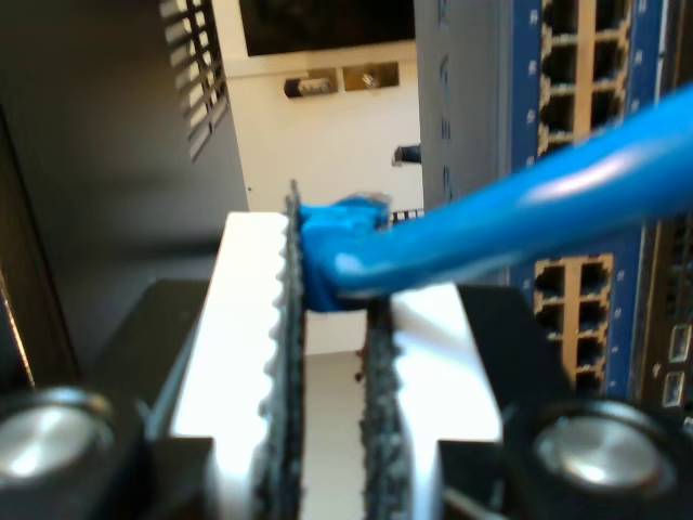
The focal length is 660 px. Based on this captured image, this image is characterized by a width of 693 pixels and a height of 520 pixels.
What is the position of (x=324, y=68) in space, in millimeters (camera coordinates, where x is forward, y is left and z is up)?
(2044, 93, 584)

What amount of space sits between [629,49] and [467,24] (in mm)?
82

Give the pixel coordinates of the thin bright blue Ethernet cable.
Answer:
(508, 222)

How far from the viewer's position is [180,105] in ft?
1.359

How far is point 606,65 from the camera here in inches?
8.14

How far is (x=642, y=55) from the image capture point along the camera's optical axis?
0.669ft

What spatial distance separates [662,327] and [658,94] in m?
0.084

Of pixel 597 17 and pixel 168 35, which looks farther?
pixel 168 35

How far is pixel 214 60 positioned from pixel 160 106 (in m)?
0.195

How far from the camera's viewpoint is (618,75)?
0.207 m

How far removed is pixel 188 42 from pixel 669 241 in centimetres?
35.3

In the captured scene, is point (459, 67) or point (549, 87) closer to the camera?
point (549, 87)

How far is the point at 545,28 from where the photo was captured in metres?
0.202

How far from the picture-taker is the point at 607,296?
0.237 meters

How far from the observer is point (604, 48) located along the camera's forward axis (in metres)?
0.205

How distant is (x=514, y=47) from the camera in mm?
204

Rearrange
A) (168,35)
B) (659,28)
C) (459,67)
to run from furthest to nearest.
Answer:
(168,35) > (459,67) > (659,28)

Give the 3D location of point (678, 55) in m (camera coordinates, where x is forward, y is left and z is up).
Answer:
(0.201, -0.098, 0.061)
